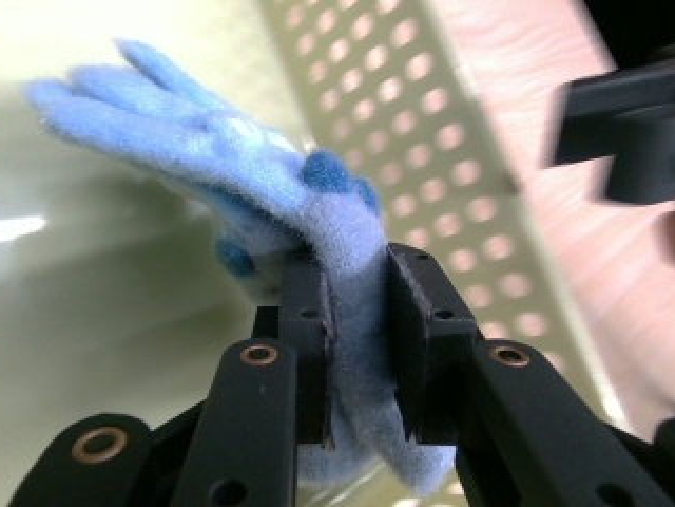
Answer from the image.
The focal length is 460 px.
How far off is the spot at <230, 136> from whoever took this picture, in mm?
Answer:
88 millimetres
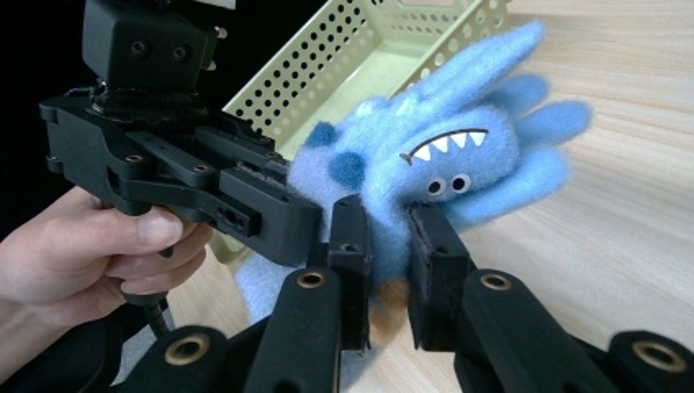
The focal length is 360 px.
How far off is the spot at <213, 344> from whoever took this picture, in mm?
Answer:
51 millimetres
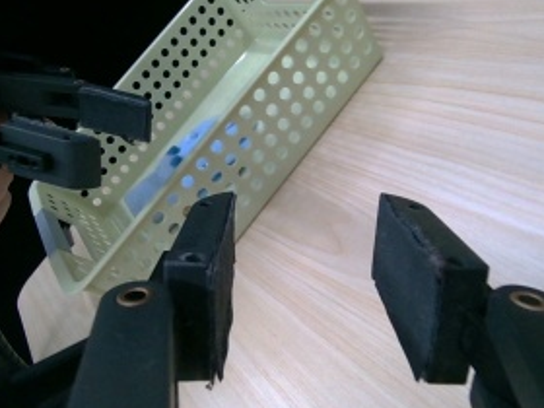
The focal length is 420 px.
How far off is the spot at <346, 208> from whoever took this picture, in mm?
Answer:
281 millimetres
